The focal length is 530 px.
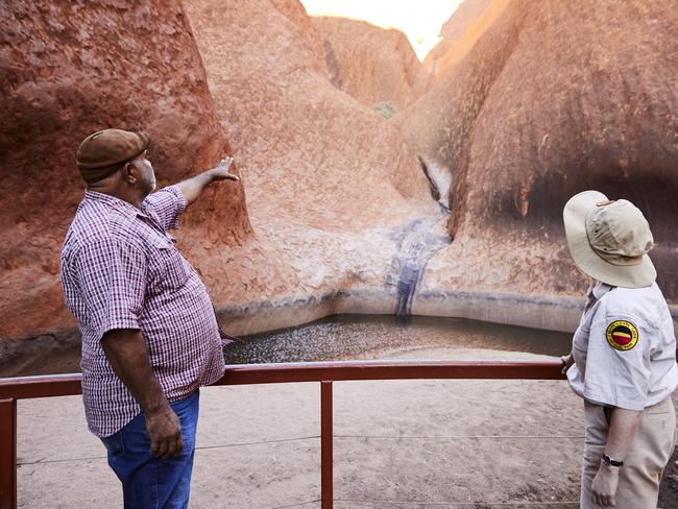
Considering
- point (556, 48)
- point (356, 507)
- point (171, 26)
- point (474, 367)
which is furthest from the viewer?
point (556, 48)

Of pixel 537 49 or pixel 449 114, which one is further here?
pixel 449 114

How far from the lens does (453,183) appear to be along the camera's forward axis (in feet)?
52.3

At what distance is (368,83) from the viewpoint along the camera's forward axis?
27297mm

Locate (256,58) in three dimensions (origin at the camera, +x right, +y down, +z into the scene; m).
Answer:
(-2.46, -5.80, 15.68)

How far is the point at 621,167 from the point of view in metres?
9.55

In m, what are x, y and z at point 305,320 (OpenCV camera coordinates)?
(-0.65, 1.26, 10.06)

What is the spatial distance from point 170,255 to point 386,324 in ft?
28.6

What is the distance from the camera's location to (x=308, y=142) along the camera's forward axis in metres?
14.7

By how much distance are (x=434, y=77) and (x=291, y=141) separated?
15412mm

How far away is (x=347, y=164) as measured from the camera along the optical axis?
15.0 metres

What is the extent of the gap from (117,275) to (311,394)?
3.93 metres

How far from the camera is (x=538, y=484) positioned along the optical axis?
2.97 metres

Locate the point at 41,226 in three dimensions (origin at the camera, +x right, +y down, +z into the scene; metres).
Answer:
(-3.73, -0.35, 6.62)

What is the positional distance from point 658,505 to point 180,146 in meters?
7.53

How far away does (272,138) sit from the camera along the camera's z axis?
14.3 metres

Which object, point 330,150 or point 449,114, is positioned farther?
point 449,114

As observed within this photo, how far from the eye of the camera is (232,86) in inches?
582

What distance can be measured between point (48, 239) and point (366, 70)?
75.9 ft

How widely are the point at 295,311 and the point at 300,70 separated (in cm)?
926

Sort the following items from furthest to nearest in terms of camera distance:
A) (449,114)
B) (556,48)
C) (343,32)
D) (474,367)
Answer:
(343,32), (449,114), (556,48), (474,367)

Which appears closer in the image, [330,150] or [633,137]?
[633,137]

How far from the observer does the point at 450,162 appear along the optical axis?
18.0 m
